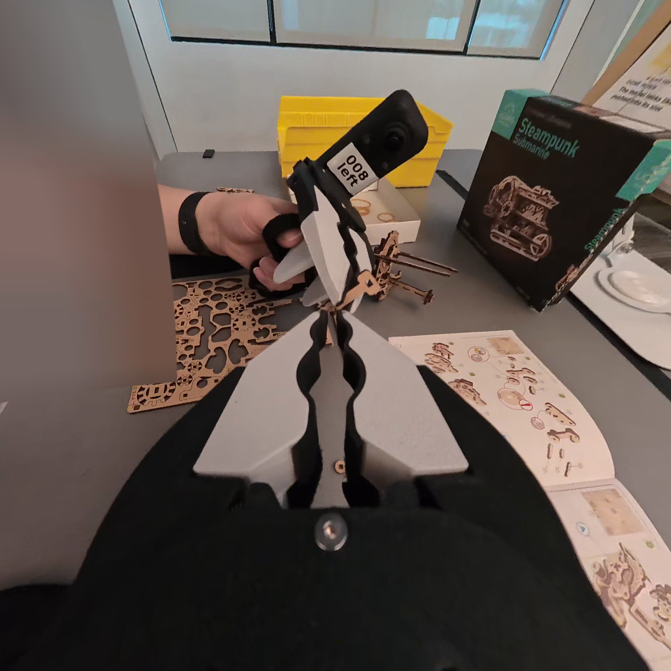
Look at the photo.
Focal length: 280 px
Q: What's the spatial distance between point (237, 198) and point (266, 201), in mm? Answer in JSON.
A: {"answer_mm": 32}
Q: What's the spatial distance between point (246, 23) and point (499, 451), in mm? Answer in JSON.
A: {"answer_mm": 2987}
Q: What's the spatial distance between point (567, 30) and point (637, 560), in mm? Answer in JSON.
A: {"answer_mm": 3746}
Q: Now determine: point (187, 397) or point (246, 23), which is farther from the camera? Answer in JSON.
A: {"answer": "point (246, 23)"}
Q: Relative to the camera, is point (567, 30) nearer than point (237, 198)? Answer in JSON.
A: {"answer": false}
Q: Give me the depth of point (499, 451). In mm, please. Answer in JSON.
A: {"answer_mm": 68}
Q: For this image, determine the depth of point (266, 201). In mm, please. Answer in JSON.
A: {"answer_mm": 237}
